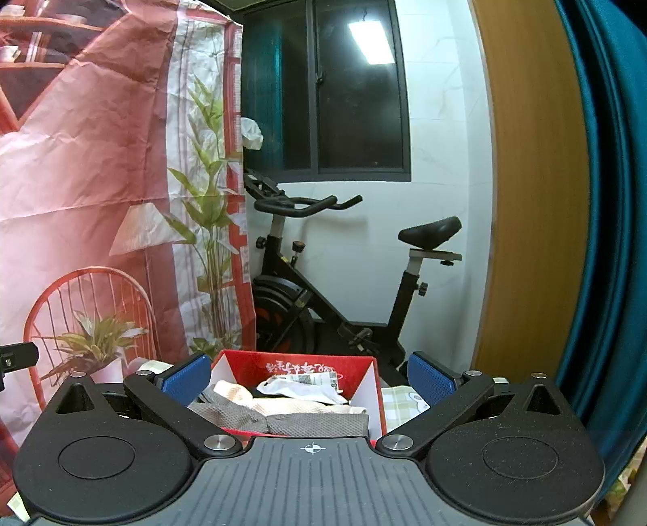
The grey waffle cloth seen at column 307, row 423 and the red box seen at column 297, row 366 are 0.184 meters apart.
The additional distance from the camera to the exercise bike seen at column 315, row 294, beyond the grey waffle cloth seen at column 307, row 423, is 0.874 meters.
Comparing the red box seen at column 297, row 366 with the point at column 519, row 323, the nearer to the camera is the red box seen at column 297, row 366.
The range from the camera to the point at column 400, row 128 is 1.328 meters.
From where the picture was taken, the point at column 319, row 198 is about 1.439 meters away.
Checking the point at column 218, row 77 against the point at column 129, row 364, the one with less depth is the point at column 129, row 364.
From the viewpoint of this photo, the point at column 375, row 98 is 1.325 meters away.
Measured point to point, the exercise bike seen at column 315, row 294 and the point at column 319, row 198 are 0.491 meters apart.
